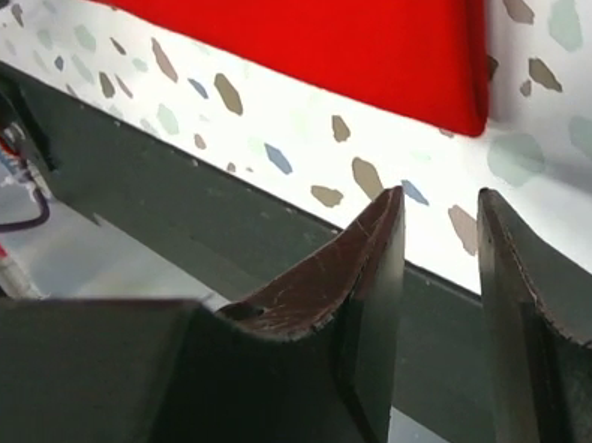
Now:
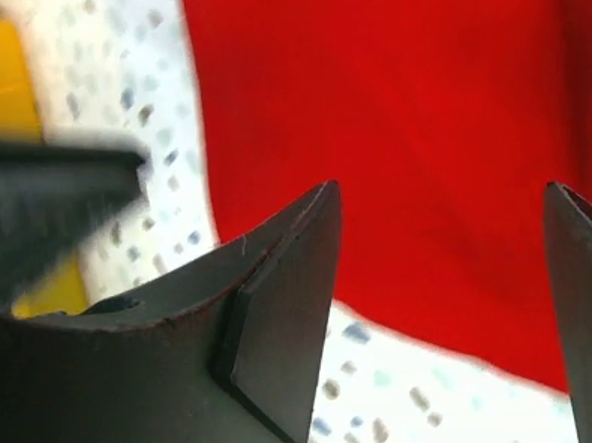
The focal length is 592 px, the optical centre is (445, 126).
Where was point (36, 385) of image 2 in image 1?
on the gripper
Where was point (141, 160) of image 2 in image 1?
moved
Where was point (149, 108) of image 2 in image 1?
out of view
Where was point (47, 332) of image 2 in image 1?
on the gripper
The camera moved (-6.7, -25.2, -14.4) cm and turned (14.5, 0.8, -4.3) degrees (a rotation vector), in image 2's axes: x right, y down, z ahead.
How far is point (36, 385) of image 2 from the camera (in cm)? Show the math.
Same point in image 1: it moves with the camera, so can't triangulate
Depth by eye ≈ 4.5 cm
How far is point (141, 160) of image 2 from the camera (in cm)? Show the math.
Same point in image 1: it moved, so can't triangulate
Depth by eye ≈ 21.5 cm
